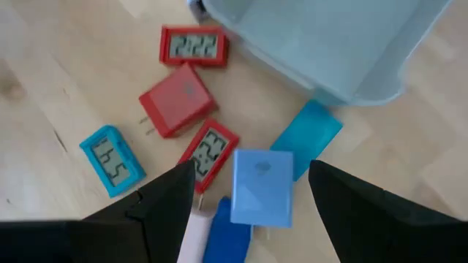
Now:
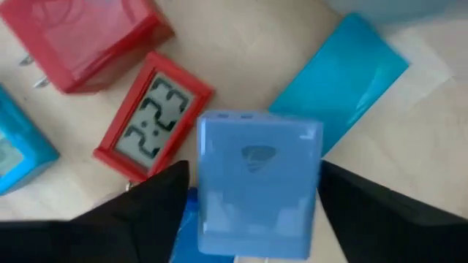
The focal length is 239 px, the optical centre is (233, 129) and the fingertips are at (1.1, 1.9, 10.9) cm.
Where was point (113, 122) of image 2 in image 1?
[184, 154]
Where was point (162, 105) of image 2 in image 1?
[211, 145]
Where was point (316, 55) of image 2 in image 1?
[293, 120]
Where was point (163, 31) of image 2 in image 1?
[214, 107]
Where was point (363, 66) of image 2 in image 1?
[318, 126]
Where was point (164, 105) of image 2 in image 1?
[212, 145]
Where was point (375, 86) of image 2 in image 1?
[325, 137]
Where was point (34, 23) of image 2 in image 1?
[154, 103]
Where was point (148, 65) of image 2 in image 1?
[205, 124]
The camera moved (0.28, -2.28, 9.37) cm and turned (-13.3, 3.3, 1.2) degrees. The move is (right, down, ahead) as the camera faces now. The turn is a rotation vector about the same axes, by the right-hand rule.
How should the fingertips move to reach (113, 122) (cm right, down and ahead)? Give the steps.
Same point in image 1: (184, 154)
Lens distortion: small
Corrected for the turn = (184, 154) rotated by (13.3, -3.3, -1.2) degrees = (169, 99)
Shift in x = 169 - 113 = 56 px
Pixels from centre = 169 - 233 = -64 px
Depth = (focal length × move right - pixels from centre × move ahead) / shift = (239 × 0.28 - (-64) × 9.37) / 56 = (66.92 - (-599.68)) / 56 = 666.6 / 56 = 11.9 cm
Right of the camera = (x - centre x) × depth / focal length = (113 - 233) × 11.9 / 239 = -6.0 cm
Down from the camera = (y - centre y) × depth / focal length = (122 - 129) × 11.9 / 239 = -0.3 cm
From the fingertips = (right, down, depth) - fingertips = (-6.0, -0.3, 11.9) - (1.1, 1.9, 10.9) = (-7.1, -2.2, 1.0) cm
If I closed now, would that point be between the fingertips? no
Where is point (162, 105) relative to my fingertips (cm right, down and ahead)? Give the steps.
Same point in image 1: (211, 145)
Lens distortion: small
Corrected for the turn = (211, 145) rotated by (13.3, -3.3, -1.2) degrees = (196, 90)
Shift in x = 196 - 162 = 34 px
Pixels from centre = 196 - 233 = -37 px
Depth = (focal length × move right - pixels from centre × move ahead) / shift = (239 × 0.28 - (-37) × 9.37) / 34 = (66.92 - (-346.69)) / 34 = 413.61 / 34 = 12.2 cm
Right of the camera = (x - centre x) × depth / focal length = (162 - 233) × 12.2 / 239 = -3.6 cm
Down from the camera = (y - centre y) × depth / focal length = (105 - 129) × 12.2 / 239 = -1.2 cm
From the fingertips = (right, down, depth) - fingertips = (-3.6, -1.2, 12.2) - (1.1, 1.9, 10.9) = (-4.7, -3.1, 1.3) cm
If I closed now, would that point be between the fingertips? no
